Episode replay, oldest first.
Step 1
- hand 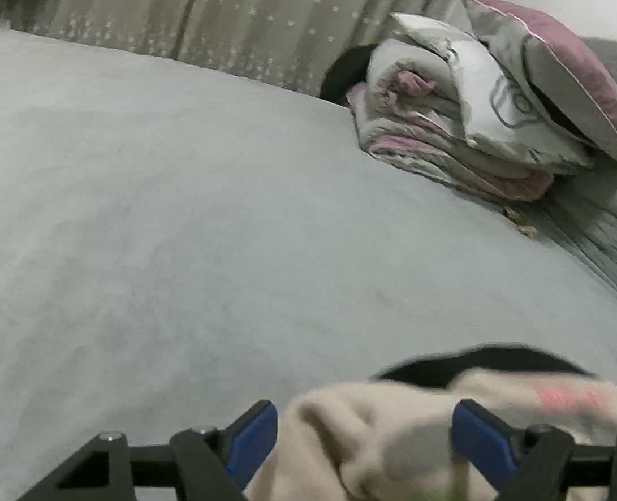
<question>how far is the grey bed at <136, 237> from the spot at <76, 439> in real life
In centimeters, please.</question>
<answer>20.1 cm</answer>
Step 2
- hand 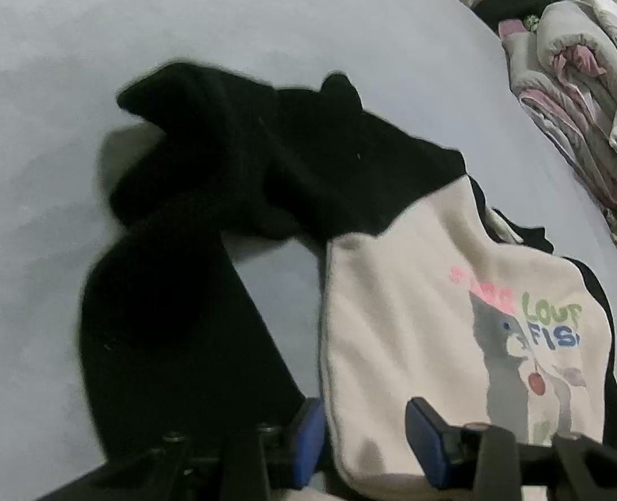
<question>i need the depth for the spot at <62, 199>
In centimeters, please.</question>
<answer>15.3 cm</answer>
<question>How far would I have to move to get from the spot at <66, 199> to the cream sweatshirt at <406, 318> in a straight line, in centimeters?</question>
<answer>17.0 cm</answer>
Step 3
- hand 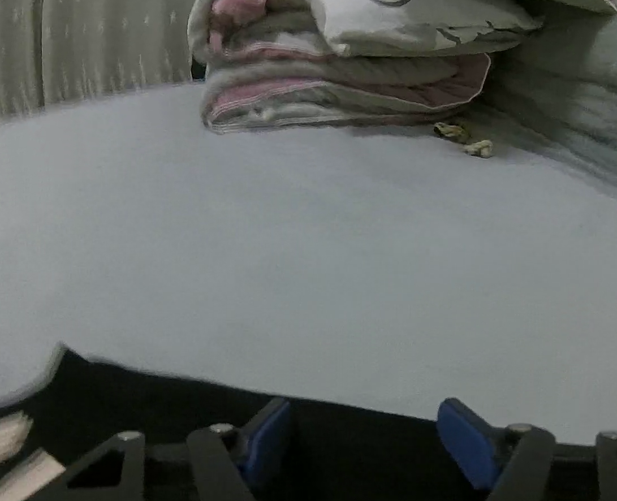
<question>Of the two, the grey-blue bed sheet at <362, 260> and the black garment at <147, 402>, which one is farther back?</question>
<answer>the grey-blue bed sheet</answer>
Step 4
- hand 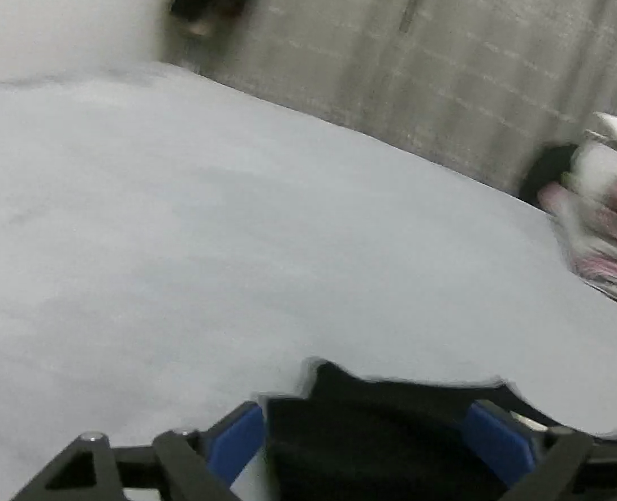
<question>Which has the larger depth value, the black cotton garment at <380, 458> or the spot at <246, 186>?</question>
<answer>the spot at <246, 186></answer>
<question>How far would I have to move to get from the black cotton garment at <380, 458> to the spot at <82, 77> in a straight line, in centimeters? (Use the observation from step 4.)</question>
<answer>133.6 cm</answer>
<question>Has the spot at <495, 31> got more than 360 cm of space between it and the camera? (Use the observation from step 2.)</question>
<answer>no</answer>
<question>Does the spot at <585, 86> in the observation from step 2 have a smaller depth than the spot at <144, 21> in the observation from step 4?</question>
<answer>yes</answer>
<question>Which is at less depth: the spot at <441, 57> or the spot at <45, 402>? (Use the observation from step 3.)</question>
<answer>the spot at <45, 402></answer>
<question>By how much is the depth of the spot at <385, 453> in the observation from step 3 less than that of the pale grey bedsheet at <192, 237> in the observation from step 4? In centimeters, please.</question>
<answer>25.7 cm</answer>
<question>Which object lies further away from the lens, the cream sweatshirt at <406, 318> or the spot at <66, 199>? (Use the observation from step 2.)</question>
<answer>the cream sweatshirt at <406, 318></answer>
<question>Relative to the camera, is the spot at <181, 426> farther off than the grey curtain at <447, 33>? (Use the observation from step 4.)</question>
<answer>no</answer>
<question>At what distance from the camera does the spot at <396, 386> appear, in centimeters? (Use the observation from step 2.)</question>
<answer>18.2 cm</answer>
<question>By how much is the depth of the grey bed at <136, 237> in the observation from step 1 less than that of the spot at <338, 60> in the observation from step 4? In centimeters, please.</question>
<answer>188.2 cm</answer>
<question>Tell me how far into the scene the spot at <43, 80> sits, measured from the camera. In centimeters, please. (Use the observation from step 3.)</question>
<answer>170.5 cm</answer>
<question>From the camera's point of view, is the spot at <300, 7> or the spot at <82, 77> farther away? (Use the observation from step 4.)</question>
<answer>the spot at <300, 7></answer>
